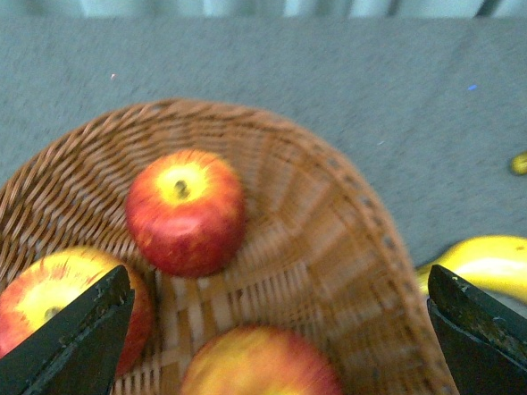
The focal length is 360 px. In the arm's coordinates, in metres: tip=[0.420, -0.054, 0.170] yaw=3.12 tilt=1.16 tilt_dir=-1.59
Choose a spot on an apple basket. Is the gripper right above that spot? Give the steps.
Apple basket: pixel (322, 268)
Spot straight below the gripper: (256, 340)
Offset right in the picture ≈ 0.045 m
Offset up in the picture ≈ 0.056 m
Picture right, in the arm's axes = (cos(yaw), sin(yaw)) = (cos(3.12), sin(3.12)) = (-1.000, 0.022)
Picture up, in the arm's axes = (-sin(yaw), cos(yaw)) = (-0.022, -1.000)
Move = offset right × picture right + offset up × picture up = 0.045 × (-1.000, 0.022) + 0.056 × (-0.022, -1.000) = (-0.046, -0.055) m
New position = tip + move = (0.420, -0.054) + (-0.046, -0.055) = (0.374, -0.109) m
Distance to move = √((-0.046)² + (-0.055)²) = 0.072 m
Lined up (within 0.02 m)? 0.072 ≥ 0.02, so no
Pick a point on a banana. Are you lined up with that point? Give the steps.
Banana: pixel (489, 261)
Spot straight below the gripper: (256, 340)
Offset right in the picture ≈ 0.157 m
Offset up in the picture ≈ 0.061 m
Picture right, in the arm's axes = (cos(yaw), sin(yaw)) = (cos(3.12), sin(3.12)) = (-1.000, 0.022)
Picture up, in the arm's axes = (-sin(yaw), cos(yaw)) = (-0.022, -1.000)
Move = offset right × picture right + offset up × picture up = 0.157 × (-1.000, 0.022) + 0.061 × (-0.022, -1.000) = (-0.158, -0.058) m
New position = tip + move = (0.420, -0.054) + (-0.158, -0.058) = (0.262, -0.112) m
Distance to move = √((-0.158)² + (-0.058)²) = 0.168 m
Lined up (within 0.02 m)? 0.168 ≥ 0.02, so no
